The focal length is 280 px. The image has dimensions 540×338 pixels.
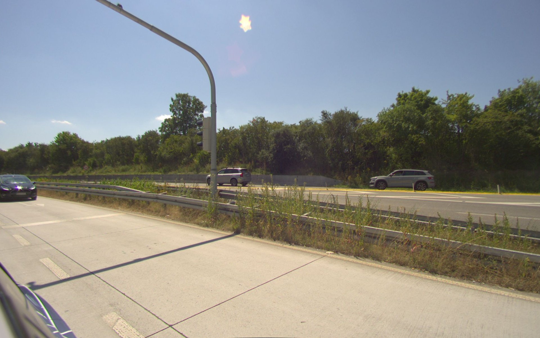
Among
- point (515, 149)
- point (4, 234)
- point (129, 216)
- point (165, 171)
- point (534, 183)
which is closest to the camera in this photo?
point (4, 234)

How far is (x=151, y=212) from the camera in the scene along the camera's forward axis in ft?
34.1

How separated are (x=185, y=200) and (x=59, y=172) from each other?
209 ft

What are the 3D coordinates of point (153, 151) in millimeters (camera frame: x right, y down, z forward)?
(-18779, -2628, 46987)

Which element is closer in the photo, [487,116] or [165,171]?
[487,116]

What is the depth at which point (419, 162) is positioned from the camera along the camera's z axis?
28552mm

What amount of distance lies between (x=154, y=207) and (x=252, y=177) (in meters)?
15.3

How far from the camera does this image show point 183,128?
46.5 meters

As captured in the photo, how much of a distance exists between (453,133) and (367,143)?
8.78 m

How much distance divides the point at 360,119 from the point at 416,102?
5.81 metres

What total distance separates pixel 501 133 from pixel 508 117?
7.19 ft

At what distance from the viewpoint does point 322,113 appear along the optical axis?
29.6m

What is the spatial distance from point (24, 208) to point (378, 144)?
91.5 ft

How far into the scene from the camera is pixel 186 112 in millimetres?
46772

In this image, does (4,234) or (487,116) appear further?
(487,116)

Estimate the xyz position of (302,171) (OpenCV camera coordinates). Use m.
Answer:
(3.98, 0.37, 30.73)

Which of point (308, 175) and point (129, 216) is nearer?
point (129, 216)

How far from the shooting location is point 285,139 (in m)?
31.6

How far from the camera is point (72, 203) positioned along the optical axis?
14700 millimetres

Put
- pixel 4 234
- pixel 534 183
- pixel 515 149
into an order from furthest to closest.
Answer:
pixel 515 149 → pixel 534 183 → pixel 4 234

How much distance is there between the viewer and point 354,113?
1243 inches

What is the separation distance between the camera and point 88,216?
10056mm

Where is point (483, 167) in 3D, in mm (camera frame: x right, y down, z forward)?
(20865, -39, 26950)
